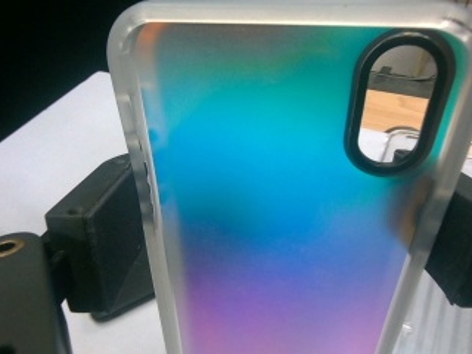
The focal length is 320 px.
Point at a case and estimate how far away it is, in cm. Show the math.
Pixel: (286, 224)
Opposite edges: (136, 177), (456, 177)
Apparent span = 456 - 136 = 320 px
Physical span ≈ 7.7 cm
Depth = focal length · physical span / apparent span = 320 · 7.7 / 320 = 7.7 cm
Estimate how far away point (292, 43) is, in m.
0.06
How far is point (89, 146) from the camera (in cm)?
46.1
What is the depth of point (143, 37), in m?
0.07
